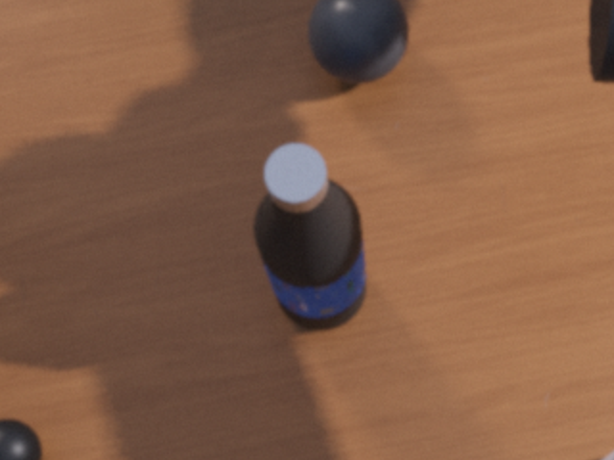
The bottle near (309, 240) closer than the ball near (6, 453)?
yes

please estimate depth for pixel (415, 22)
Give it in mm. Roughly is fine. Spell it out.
nine hundred thirty millimetres

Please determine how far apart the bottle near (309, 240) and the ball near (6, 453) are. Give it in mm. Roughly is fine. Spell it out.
two hundred fifty-one millimetres

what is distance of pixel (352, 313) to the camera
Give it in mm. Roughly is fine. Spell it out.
eight hundred sixty-one millimetres

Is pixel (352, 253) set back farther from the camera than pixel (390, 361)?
no

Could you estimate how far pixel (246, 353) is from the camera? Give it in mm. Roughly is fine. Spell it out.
eight hundred seventy-two millimetres

